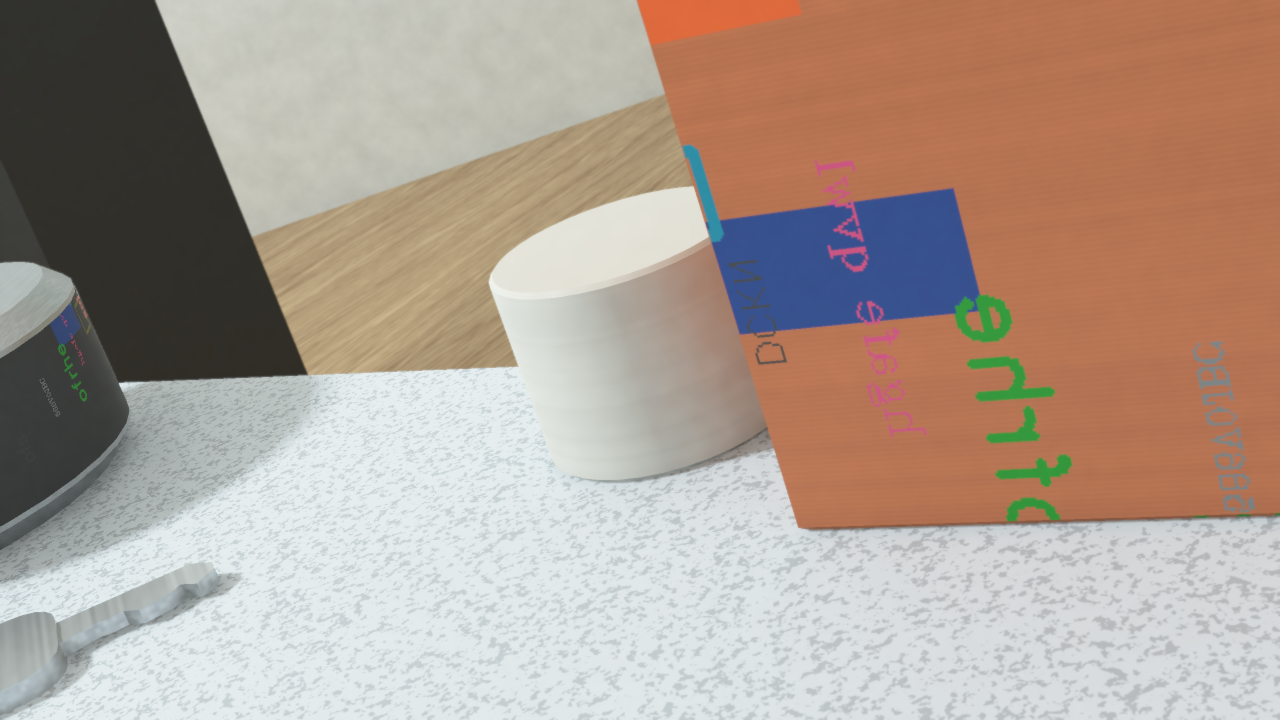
larger camera distance the spot at pixel [1123, 607] or the cylinder seen at [628, 340] - the cylinder seen at [628, 340]
point-to-point distance the cylinder seen at [628, 340]–the spot at pixel [631, 411] - 1.0cm
the spot at pixel [574, 199]/the spot at pixel [1001, 160] closer to camera - the spot at pixel [1001, 160]
lens-to-spot at pixel [38, 471] distance - 29.2cm
the spot at pixel [574, 199] to the spot at pixel [38, 471] dist - 285.0cm
the spot at pixel [924, 83] z-depth - 17.7cm
the spot at pixel [631, 411] depth (from camera) - 23.4cm
